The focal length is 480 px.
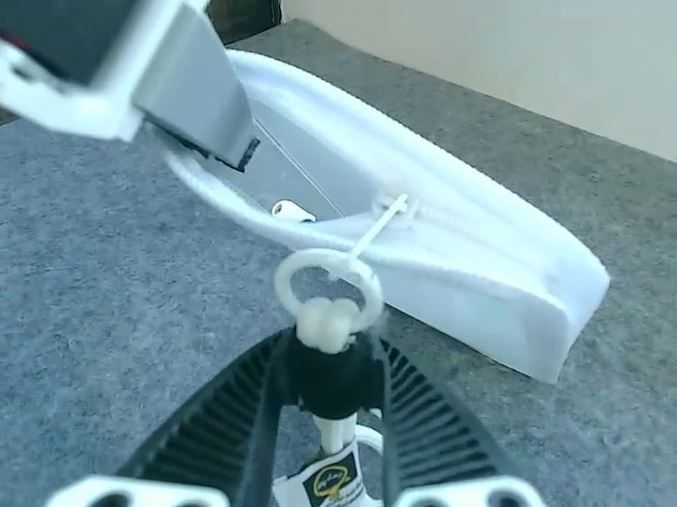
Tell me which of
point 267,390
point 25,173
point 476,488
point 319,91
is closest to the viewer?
point 476,488

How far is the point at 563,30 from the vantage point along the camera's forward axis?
43.6 centimetres

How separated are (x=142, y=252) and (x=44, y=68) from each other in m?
0.296

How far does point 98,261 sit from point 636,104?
0.461 metres

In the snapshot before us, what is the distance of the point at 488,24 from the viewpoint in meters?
0.490

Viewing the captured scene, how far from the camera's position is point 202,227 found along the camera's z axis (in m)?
0.377

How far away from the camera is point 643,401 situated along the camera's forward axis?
0.256 meters

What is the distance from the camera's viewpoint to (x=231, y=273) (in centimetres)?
33.9

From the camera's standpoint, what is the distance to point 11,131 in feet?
1.665

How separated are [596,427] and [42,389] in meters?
0.308

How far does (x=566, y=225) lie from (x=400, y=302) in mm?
152

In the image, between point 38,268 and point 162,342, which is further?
point 38,268

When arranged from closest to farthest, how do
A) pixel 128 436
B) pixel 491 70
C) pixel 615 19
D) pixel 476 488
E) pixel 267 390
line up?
pixel 476 488 → pixel 267 390 → pixel 128 436 → pixel 615 19 → pixel 491 70

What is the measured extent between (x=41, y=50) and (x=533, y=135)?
44.1 centimetres

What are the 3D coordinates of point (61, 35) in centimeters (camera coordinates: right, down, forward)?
(-5.0, -3.8, 8.2)

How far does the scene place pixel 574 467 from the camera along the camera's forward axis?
23.3 cm

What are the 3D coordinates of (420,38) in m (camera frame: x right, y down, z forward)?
(0.082, -0.255, 0.564)

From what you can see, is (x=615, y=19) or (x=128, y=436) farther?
(x=615, y=19)

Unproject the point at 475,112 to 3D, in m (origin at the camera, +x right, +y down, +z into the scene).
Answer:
(0.127, -0.145, 0.489)

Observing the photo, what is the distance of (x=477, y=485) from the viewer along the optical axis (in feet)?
0.247

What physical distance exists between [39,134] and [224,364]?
38.0cm

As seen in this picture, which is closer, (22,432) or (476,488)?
(476,488)

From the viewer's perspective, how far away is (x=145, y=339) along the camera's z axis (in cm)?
30.1
